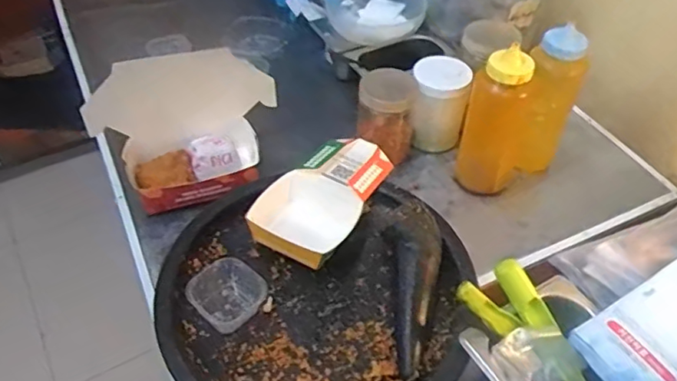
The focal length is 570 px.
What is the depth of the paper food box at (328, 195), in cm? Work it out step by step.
Edge pixels: (370, 142), (273, 250)
Actual size ~ 19.2 cm
Apparent size = sqrt((370 - 273)**2 + (250 - 142)**2) = 145 px
Depth = focal length * actual size / apparent size = 570 * 19.2 / 145 = 75.5 cm
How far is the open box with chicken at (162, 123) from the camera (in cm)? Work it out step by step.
Edge pixels: (82, 106), (276, 106)
Actual size ~ 26.5 cm
Apparent size = 276 - 82 = 194 px
Depth = focal length * actual size / apparent size = 570 * 26.5 / 194 = 77.9 cm
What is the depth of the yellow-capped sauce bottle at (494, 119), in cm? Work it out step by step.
Edge pixels: (513, 43), (486, 194)
Actual size ~ 21.9 cm
Apparent size = sqrt((513 - 486)**2 + (194 - 43)**2) = 153 px
Depth = focal length * actual size / apparent size = 570 * 21.9 / 153 = 81.6 cm
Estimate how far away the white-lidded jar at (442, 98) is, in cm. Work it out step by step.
Edge pixels: (442, 55), (442, 152)
Actual size ~ 15.3 cm
Apparent size = 152 - 55 = 97 px
Depth = focal length * actual size / apparent size = 570 * 15.3 / 97 = 89.9 cm
